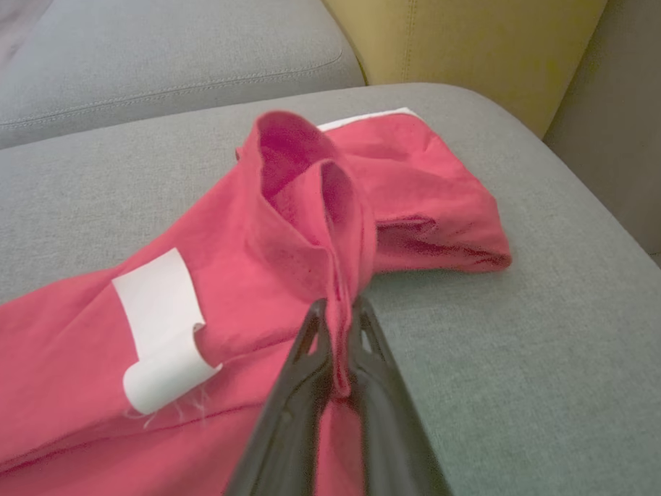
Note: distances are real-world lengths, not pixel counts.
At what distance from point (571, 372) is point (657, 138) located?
1.592 ft

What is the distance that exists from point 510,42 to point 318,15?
29.6 centimetres

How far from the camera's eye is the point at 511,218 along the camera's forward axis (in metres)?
0.261

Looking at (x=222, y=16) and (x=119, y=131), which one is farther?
(x=222, y=16)

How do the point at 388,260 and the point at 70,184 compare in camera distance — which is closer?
the point at 388,260

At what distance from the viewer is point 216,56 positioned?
0.503 meters

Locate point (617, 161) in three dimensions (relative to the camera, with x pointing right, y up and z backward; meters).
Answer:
(0.435, 0.131, -0.534)

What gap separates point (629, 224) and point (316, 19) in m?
0.608

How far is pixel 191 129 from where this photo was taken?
34.6 centimetres

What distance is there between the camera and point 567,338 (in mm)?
197

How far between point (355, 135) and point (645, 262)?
0.220 metres

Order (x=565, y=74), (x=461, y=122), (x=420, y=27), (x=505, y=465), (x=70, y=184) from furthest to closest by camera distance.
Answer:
1. (x=565, y=74)
2. (x=420, y=27)
3. (x=461, y=122)
4. (x=70, y=184)
5. (x=505, y=465)

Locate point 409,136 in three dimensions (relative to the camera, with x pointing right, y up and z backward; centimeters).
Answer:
(6.0, 8.4, -27.5)

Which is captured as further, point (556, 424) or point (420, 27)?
point (420, 27)

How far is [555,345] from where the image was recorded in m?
0.195

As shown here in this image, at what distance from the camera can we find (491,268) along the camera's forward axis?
0.722ft

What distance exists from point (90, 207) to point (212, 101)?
284mm

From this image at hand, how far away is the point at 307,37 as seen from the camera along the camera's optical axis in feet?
1.766

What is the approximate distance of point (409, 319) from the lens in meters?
0.204

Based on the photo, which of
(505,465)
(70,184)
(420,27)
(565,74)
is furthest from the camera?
(565,74)

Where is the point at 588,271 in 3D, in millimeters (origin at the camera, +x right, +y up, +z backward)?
(170, -15, -229)

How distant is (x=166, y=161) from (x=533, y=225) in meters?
0.292

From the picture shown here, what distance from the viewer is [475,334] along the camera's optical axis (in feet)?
0.652
